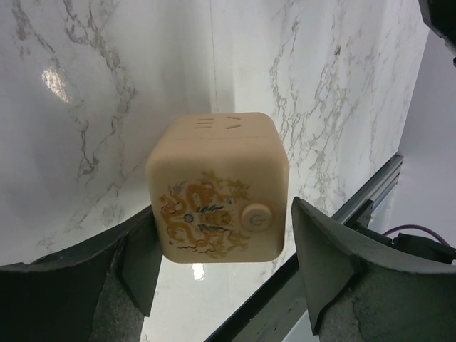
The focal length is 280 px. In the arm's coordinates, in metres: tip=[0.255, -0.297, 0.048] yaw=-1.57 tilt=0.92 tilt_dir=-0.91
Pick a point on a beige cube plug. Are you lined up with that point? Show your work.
Beige cube plug: at (217, 169)
Going straight down, the gripper lands at: (228, 206)
Error right in the picture ≈ -0.028 m
Error up in the picture ≈ 0.035 m
Picture right, in the arm's axes = (cos(yaw), sin(yaw)) = (cos(-1.57), sin(-1.57)) = (0.001, -1.000)
Picture up, in the arm's axes = (-sin(yaw), cos(yaw)) = (1.000, 0.001)
Move = error right * picture right + error up * picture up = -0.028 * (0.001, -1.000) + 0.035 * (1.000, 0.001) = (0.035, 0.028) m
Goal = tip + move = (0.255, -0.297) + (0.035, 0.028) = (0.290, -0.269) m
Distance to move = sqrt(0.035^2 + 0.028^2) = 0.045 m
Lined up (within 0.02 m)? 0.045 >= 0.02, so no
